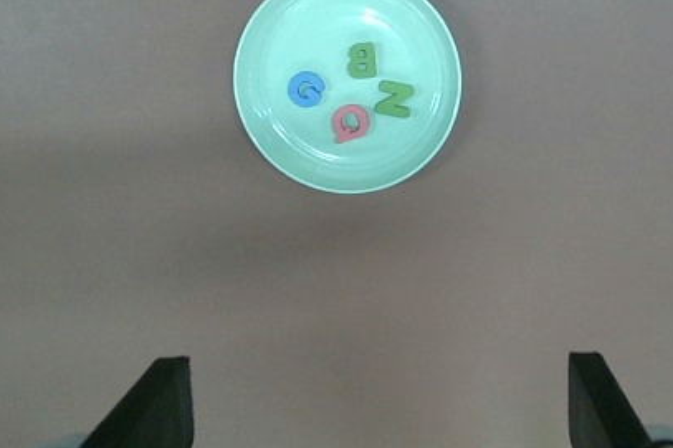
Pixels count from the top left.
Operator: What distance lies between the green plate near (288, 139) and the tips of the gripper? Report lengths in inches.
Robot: 17.1
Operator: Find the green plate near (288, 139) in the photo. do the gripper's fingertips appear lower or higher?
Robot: lower
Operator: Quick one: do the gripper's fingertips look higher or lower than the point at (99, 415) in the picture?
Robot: higher
